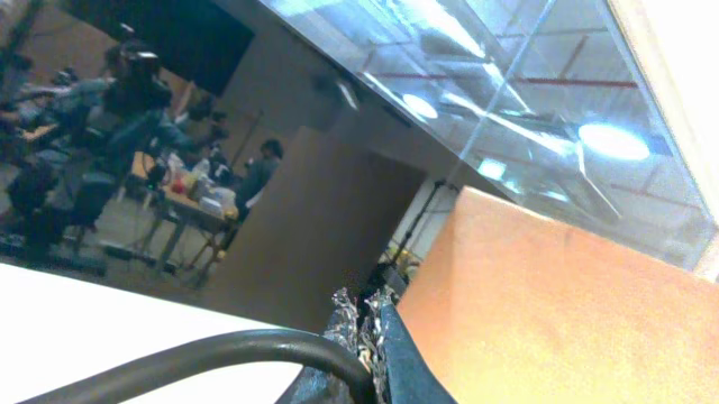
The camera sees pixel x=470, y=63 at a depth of 1355 mm.
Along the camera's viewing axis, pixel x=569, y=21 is 1573 mm out.
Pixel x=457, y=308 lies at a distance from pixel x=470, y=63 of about 1065 mm.
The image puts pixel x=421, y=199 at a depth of 740 mm.
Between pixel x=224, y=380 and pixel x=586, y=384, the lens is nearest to pixel x=586, y=384.
